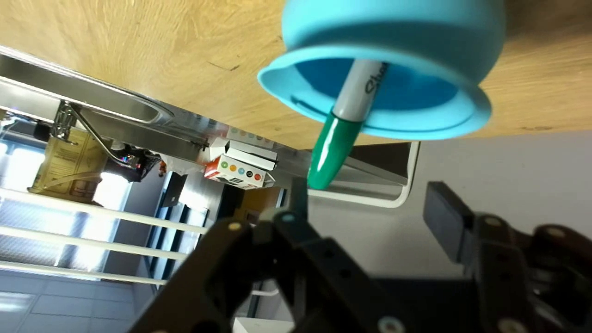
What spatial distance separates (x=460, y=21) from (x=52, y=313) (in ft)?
14.722

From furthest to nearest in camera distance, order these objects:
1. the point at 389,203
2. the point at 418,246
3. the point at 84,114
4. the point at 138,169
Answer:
the point at 138,169, the point at 84,114, the point at 389,203, the point at 418,246

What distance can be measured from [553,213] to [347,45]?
59.7cm

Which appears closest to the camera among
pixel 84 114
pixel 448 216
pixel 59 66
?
pixel 448 216

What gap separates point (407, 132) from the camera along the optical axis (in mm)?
179

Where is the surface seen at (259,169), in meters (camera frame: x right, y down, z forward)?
(-0.123, 0.007, 1.073)

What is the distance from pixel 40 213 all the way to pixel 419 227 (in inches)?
173.66

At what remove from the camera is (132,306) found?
402.6 cm

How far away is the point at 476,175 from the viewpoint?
0.685 m

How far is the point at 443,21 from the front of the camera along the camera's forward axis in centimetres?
11.0

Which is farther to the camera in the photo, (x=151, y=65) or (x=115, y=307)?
(x=115, y=307)

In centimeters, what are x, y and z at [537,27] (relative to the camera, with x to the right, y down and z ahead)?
(13.9, -8.1, 19.7)

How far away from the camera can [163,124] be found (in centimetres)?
93.7

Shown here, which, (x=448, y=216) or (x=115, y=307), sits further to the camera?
(x=115, y=307)

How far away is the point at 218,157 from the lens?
1.081 m

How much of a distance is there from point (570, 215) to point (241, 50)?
545 millimetres

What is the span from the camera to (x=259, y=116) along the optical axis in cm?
55.0

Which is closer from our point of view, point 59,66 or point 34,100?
point 59,66

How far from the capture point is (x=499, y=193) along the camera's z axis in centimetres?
63.6

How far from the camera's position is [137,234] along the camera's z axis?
426.2 centimetres

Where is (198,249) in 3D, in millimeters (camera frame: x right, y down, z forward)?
(-31, 25, 104)

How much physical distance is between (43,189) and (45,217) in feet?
11.472

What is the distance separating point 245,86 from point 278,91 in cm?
25.7
